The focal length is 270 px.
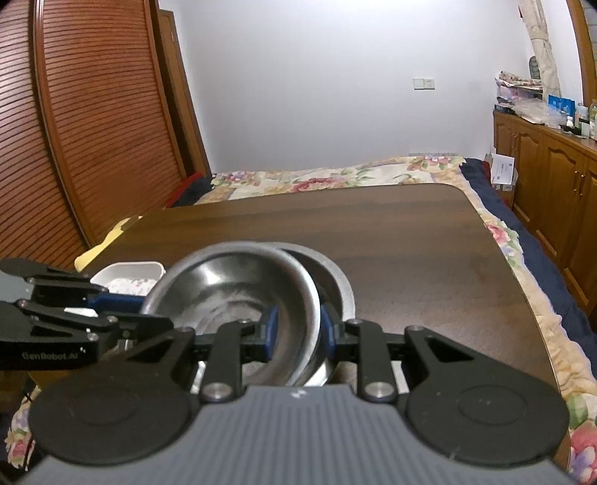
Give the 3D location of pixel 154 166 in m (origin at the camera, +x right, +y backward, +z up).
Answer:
(-0.716, -1.195, 0.391)

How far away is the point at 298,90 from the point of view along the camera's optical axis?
6.350ft

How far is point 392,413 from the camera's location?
47mm

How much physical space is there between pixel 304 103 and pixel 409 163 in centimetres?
110.6

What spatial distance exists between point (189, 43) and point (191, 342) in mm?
2699

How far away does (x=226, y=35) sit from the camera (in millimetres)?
1756

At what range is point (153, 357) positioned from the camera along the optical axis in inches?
2.97

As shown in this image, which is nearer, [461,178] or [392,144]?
[461,178]

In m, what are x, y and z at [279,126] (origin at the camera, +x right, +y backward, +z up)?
(-0.167, -2.137, 0.983)

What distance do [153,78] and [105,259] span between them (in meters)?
1.165

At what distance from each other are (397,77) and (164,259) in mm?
2078

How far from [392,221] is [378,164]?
45.47 inches

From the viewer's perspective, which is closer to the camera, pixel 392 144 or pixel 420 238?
pixel 420 238

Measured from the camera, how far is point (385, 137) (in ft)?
6.570

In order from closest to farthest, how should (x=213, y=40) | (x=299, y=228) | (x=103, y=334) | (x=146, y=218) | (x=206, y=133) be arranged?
(x=103, y=334)
(x=299, y=228)
(x=146, y=218)
(x=213, y=40)
(x=206, y=133)

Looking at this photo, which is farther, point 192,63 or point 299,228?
point 192,63

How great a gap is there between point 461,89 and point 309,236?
212.9cm

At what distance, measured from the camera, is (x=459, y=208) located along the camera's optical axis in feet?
1.124

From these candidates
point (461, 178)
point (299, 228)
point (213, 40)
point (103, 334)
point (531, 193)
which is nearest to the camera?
point (103, 334)

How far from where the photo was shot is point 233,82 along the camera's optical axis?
1.991 m

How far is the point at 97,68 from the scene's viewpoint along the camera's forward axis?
74.2 cm

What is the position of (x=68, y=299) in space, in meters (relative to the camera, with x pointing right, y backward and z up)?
(-0.177, -0.153, -0.042)

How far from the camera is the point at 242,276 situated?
19.7 centimetres
